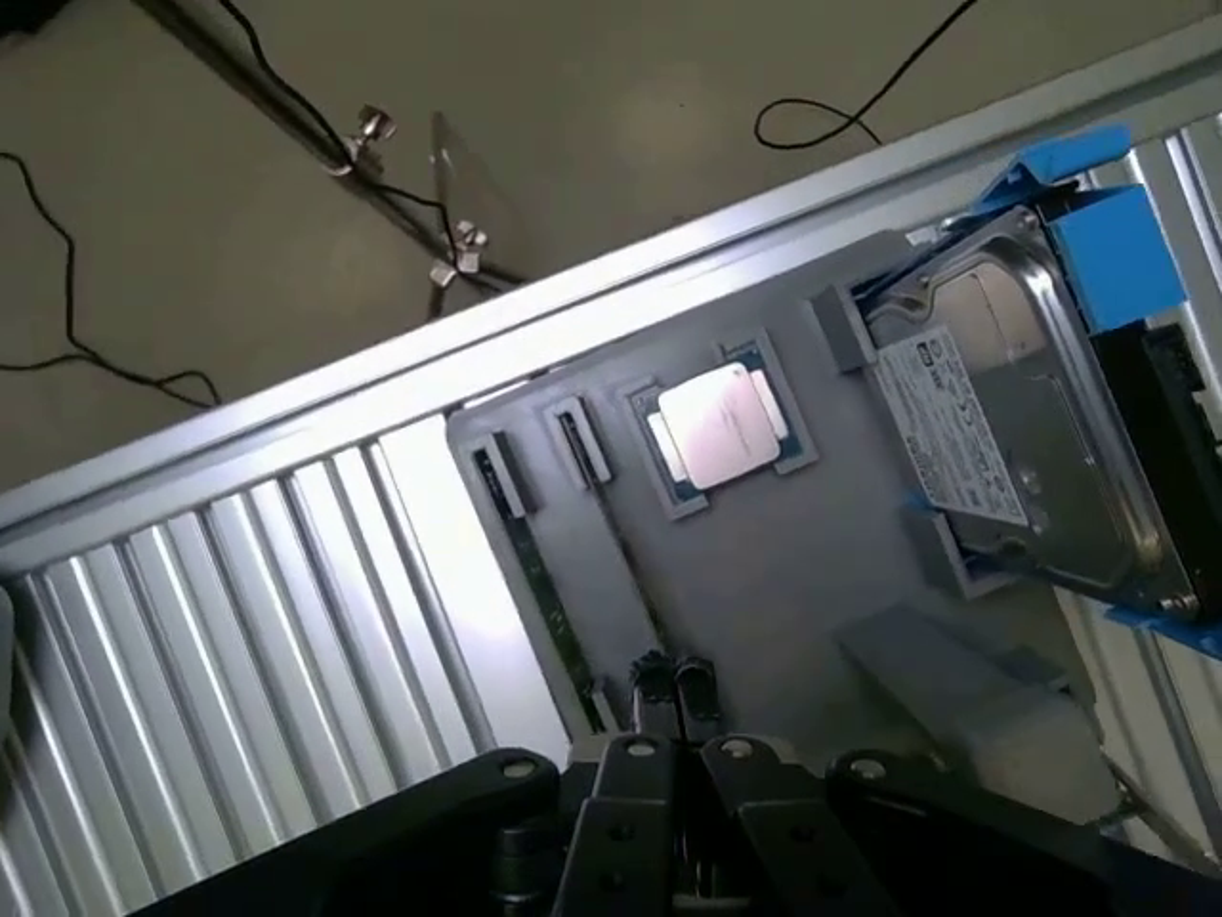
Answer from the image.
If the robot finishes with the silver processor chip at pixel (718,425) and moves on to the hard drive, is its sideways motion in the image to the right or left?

Right.

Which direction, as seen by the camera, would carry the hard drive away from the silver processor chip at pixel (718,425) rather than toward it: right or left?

Right.

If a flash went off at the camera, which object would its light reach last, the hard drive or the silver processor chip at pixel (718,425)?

The silver processor chip.

